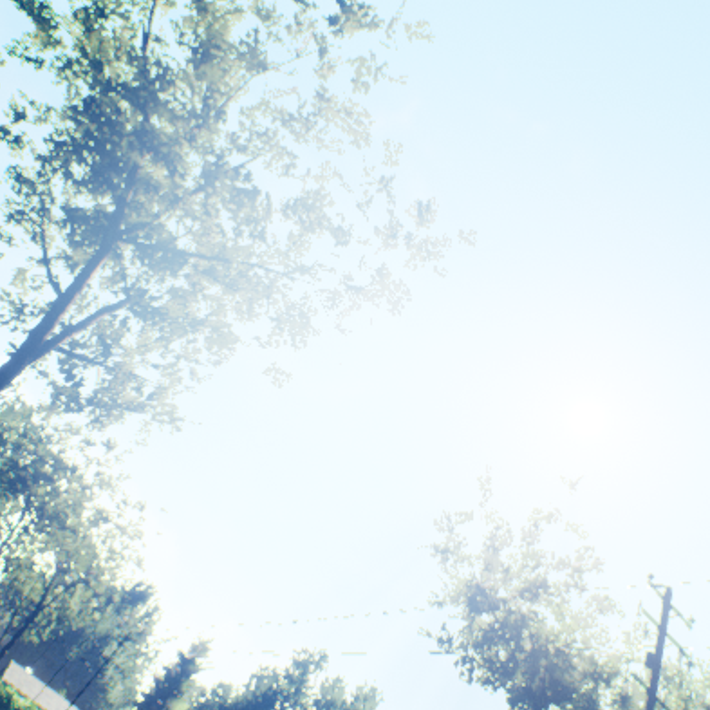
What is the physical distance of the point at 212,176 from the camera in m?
16.9

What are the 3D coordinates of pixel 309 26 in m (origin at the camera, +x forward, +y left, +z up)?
(17.33, 1.22, 9.75)

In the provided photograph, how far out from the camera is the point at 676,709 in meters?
22.0

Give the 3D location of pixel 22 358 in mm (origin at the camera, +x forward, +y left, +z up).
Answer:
(18406, 9865, -64)

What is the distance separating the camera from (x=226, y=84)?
18.6m

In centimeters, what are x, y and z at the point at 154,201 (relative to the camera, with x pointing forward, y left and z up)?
(2220, 725, 574)

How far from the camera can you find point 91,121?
20552 mm

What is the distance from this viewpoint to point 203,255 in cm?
1959

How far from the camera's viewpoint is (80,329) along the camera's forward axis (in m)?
20.7

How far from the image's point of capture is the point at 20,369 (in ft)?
60.3

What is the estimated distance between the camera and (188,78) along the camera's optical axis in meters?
20.3

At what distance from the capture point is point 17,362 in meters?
18.3
